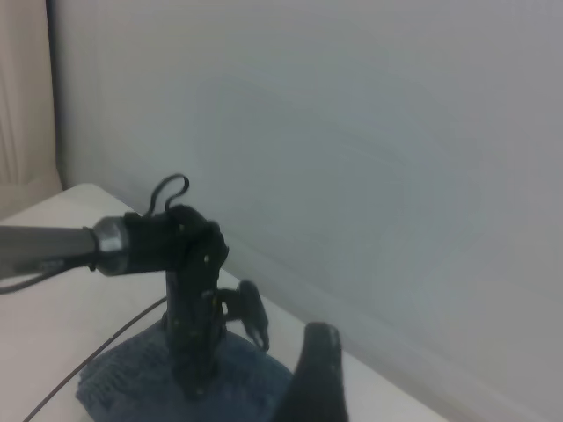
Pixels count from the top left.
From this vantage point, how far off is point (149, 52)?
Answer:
87.1 cm
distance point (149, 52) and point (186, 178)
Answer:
22.7 cm
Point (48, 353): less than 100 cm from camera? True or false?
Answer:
true
